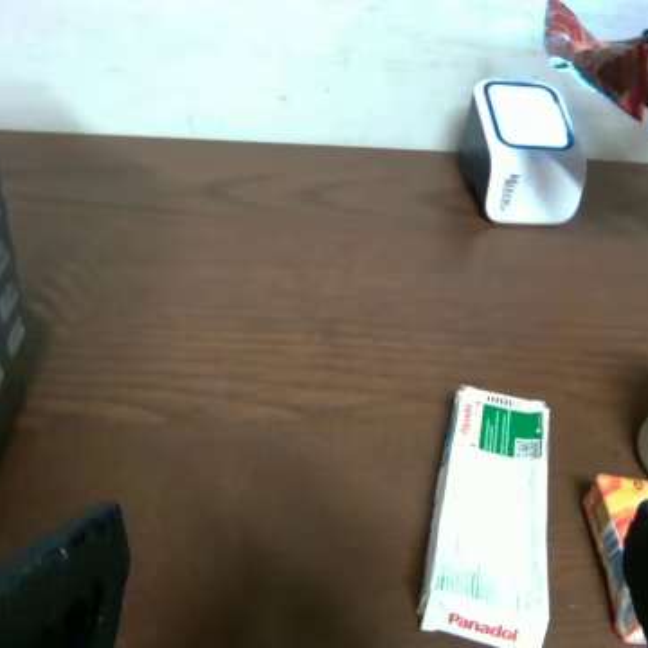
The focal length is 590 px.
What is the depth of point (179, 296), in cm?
40.6
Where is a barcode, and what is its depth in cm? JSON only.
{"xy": [526, 447], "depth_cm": 31.1}
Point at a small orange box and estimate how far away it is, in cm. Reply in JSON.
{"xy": [618, 494], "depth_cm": 28.7}
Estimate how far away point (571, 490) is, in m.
0.32
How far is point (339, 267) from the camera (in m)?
0.45
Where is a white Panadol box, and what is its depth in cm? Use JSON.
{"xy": [486, 573], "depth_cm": 25.5}
